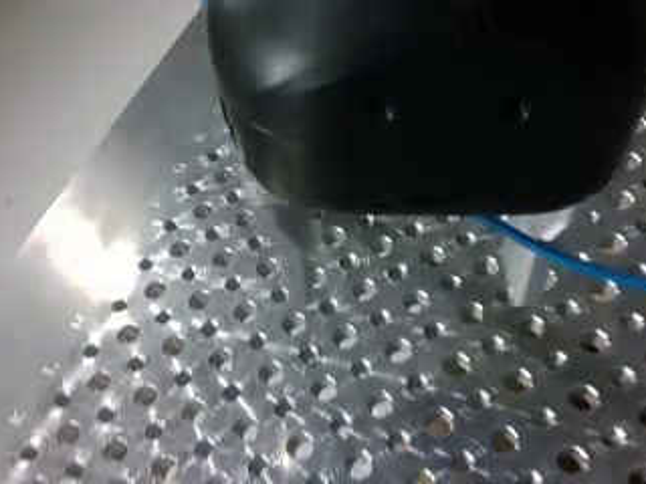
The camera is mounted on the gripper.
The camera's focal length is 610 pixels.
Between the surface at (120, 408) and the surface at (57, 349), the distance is 39 mm.
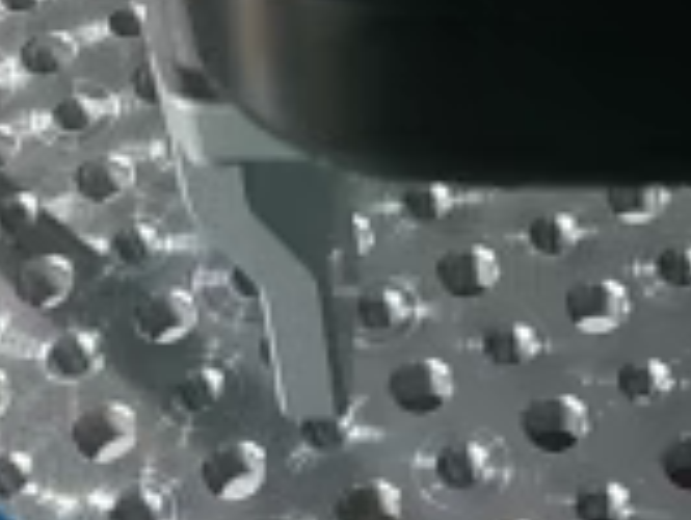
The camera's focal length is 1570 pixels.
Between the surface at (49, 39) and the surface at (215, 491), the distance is 90 mm.
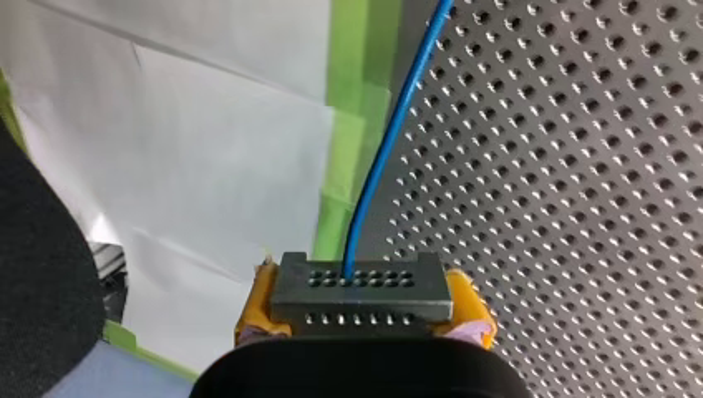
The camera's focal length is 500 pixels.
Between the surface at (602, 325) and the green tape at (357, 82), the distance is 272 mm.
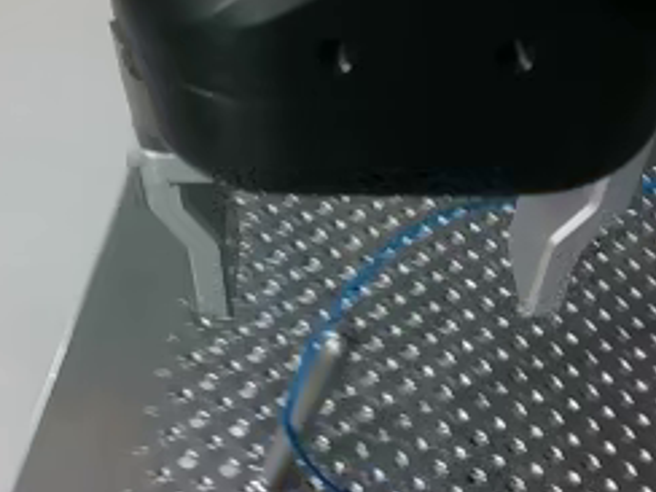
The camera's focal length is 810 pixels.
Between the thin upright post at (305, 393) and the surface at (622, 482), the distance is 215 mm.
